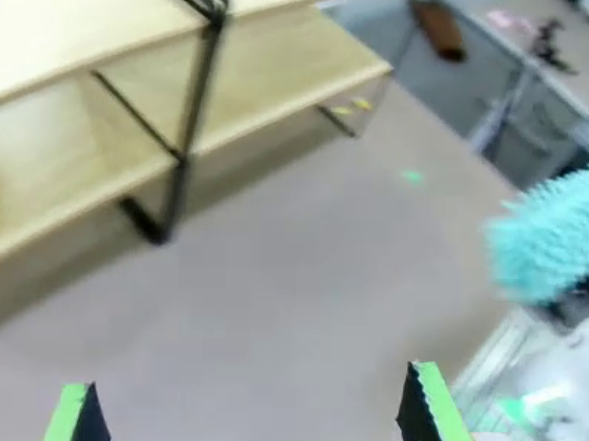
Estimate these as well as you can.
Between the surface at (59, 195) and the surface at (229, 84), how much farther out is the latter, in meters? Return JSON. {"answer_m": 0.175}
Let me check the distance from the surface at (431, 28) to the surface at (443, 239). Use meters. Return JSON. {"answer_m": 2.454}
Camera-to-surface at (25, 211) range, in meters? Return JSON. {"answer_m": 0.468}
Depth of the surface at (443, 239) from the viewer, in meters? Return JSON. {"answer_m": 0.852}
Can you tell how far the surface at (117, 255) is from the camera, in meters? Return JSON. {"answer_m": 0.651}
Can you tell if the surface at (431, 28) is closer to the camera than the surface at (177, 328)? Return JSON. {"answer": false}
